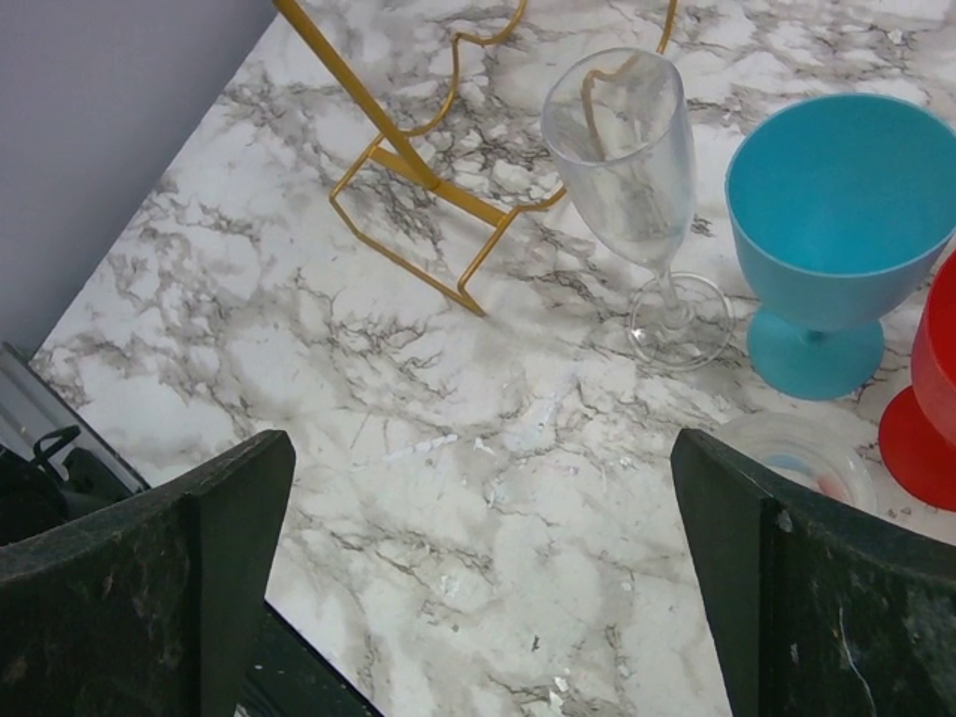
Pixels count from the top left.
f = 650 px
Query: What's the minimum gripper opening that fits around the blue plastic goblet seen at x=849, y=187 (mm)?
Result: Roughly 82 mm.
